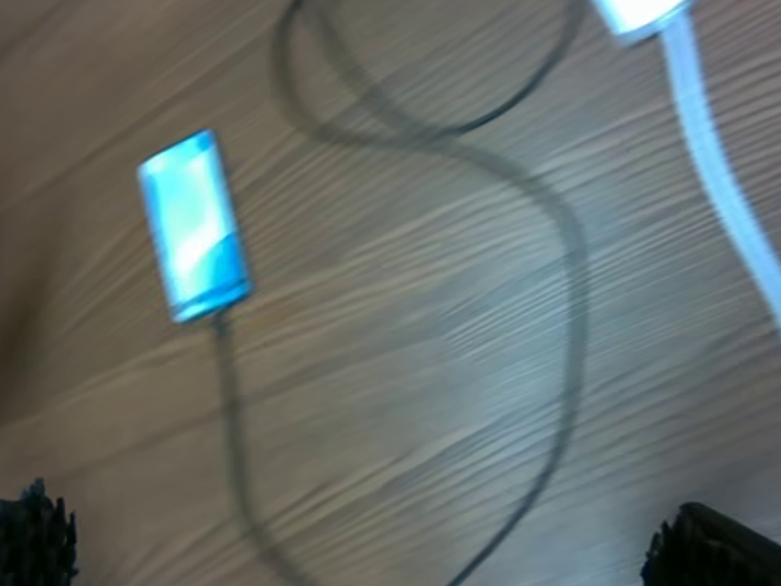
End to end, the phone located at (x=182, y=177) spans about 16 cm.
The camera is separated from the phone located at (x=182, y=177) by 54 cm.
